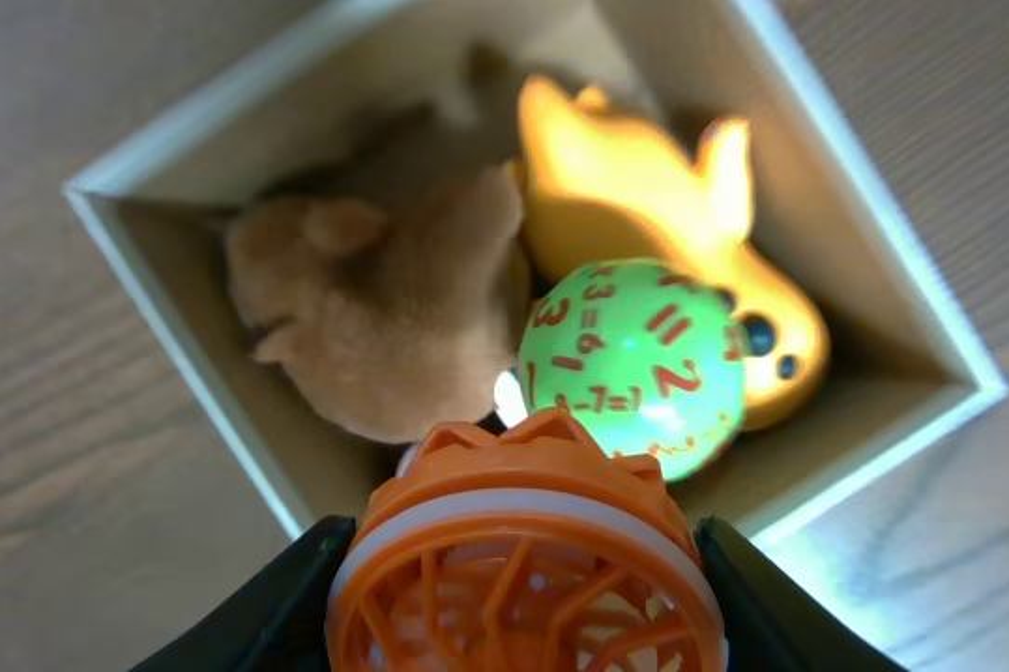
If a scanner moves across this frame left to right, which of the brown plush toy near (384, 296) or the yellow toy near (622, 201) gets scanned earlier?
the brown plush toy
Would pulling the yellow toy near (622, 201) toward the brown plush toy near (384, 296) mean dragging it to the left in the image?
yes
